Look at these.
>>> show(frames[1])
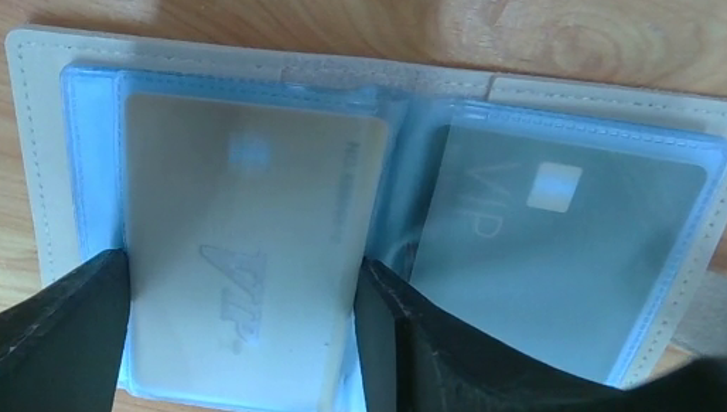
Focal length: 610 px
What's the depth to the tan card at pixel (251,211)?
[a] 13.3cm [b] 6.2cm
a
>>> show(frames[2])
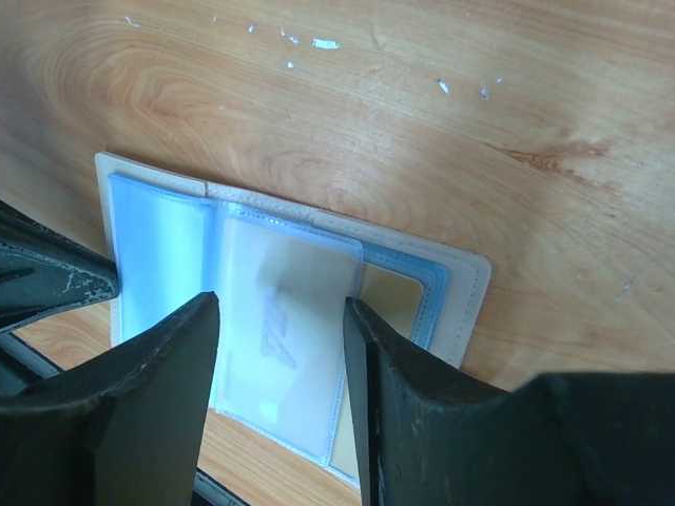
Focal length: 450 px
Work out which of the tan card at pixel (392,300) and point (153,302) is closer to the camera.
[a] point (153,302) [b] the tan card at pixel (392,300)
b
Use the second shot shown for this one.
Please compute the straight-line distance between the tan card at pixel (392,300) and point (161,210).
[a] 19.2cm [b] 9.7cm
b
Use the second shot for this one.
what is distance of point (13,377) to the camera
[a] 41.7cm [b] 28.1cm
b
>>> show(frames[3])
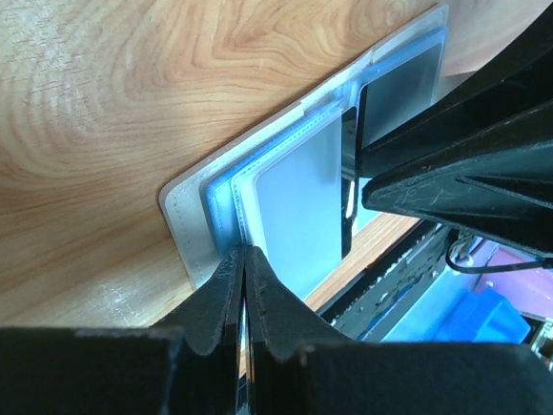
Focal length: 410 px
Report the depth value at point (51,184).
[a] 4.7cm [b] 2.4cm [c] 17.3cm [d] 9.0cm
d
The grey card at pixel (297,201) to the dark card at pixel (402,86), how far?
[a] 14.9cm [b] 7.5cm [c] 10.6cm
b
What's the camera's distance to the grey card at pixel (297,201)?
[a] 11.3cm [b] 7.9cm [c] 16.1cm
c
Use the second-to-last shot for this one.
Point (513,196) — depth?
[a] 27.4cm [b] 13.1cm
b
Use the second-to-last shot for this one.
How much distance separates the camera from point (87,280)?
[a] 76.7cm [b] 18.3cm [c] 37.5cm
b
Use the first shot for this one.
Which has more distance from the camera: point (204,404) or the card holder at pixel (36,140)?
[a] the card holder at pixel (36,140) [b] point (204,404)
b
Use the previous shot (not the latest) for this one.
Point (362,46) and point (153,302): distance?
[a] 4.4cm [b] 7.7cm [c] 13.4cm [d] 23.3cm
c
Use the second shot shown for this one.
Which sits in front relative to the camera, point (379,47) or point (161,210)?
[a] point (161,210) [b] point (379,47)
b
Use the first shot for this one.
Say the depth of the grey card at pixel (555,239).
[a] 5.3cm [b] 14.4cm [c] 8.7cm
b
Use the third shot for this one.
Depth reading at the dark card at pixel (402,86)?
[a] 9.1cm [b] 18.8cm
b
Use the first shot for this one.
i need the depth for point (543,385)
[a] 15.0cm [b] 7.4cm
b
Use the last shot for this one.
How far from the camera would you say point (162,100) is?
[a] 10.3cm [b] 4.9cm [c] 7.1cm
a
